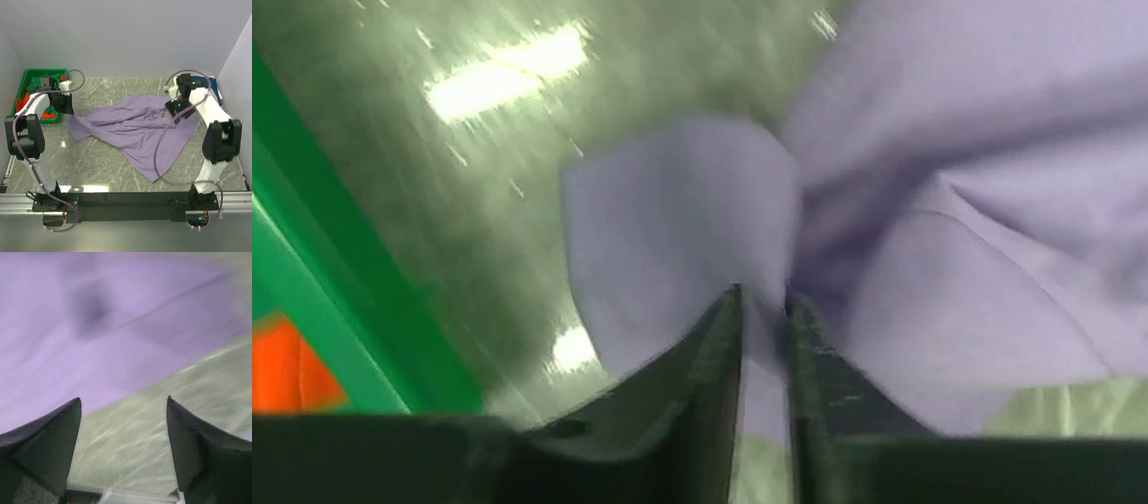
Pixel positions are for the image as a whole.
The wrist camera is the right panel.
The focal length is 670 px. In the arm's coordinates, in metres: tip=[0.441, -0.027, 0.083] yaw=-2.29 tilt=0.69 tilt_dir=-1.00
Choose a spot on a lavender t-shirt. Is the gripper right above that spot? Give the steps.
Lavender t-shirt: at (1067, 122)
Going straight down, the gripper lands at: (740, 260)
Gap right in the image ≈ 0.113 m
Gap up in the image ≈ 0.036 m
Image right, in the arm's axes = (cos(yaw), sin(yaw)) = (cos(-2.29), sin(-2.29)) = (-0.659, -0.752)
Image up, in the arm's axes = (-sin(yaw), cos(yaw)) = (0.752, -0.659)
Move = gap right · image right + gap up · image up = 0.113 · (-0.659, -0.752) + 0.036 · (0.752, -0.659) = (-0.047, -0.109) m
Target = tip + move = (0.441, -0.027) + (-0.047, -0.109) = (0.394, -0.136) m
Length of the move = √((-0.047)² + (-0.109)²) = 0.119 m
Lined up (within 0.02 m)? 0.119 ≥ 0.02, so no
